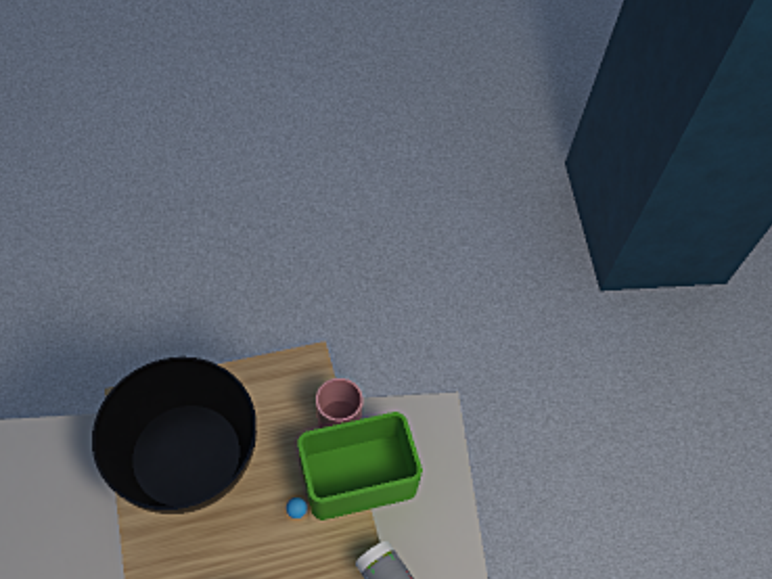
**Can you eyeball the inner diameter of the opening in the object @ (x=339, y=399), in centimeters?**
around 6.1 cm

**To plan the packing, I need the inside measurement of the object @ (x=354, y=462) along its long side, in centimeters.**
around 14.3 cm

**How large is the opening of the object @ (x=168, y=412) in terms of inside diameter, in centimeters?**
around 21.6 cm

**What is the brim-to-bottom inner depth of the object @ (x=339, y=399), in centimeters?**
around 7.0 cm

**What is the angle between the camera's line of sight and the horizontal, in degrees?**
around 57°

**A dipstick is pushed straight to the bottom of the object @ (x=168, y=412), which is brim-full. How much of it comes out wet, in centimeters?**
around 9.5 cm

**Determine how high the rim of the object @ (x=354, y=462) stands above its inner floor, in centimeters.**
around 7.6 cm

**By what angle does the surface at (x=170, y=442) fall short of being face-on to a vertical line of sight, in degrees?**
around 0°

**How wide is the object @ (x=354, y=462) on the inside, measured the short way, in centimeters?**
around 9.1 cm

